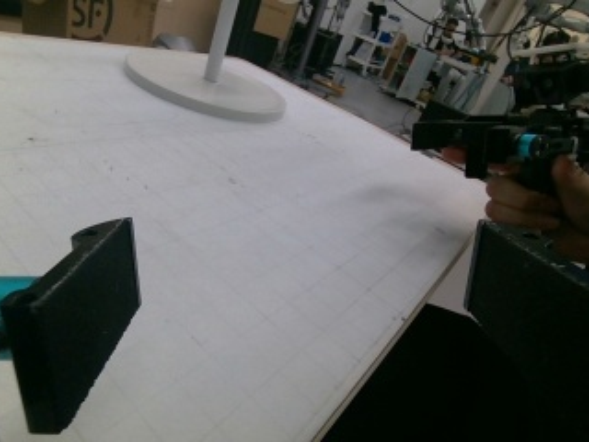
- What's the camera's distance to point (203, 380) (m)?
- 0.161 metres
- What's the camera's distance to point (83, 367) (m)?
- 0.073 metres
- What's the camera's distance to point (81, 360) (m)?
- 0.073 metres
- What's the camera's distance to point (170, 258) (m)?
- 0.215 metres
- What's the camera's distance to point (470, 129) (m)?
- 0.339 metres
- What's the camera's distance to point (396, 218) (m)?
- 0.373 metres
